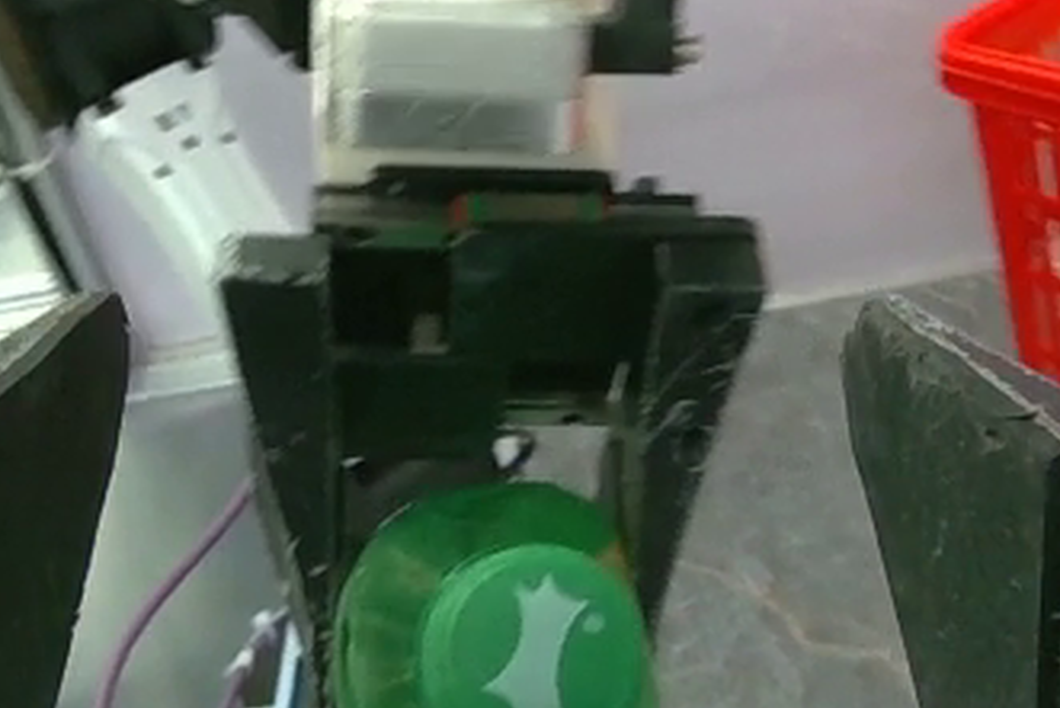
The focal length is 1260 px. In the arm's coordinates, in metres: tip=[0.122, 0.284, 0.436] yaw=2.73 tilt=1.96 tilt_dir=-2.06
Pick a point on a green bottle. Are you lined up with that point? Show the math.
Green bottle: pixel (494, 664)
Going straight down, the gripper lands at: (549, 596)
Offset right in the picture ≈ -0.009 m
Offset up in the picture ≈ -0.004 m
Picture right, in the arm's axes = (cos(yaw), sin(yaw)) = (cos(2.73), sin(2.73)) = (-0.916, 0.400)
Picture up, in the arm's axes = (-sin(yaw), cos(yaw)) = (-0.400, -0.916)
Move = offset right × picture right + offset up × picture up = -0.009 × (-0.916, 0.400) + (-0.004) × (-0.400, -0.916) = (0.010, 0.000) m
New position = tip + move = (0.122, 0.284) + (0.010, 0.000) = (0.132, 0.284) m
Distance to move = √(0.010² + 0.000²) = 0.010 m
Lined up (within 0.02 m)? 0.010 < 0.02, so yes
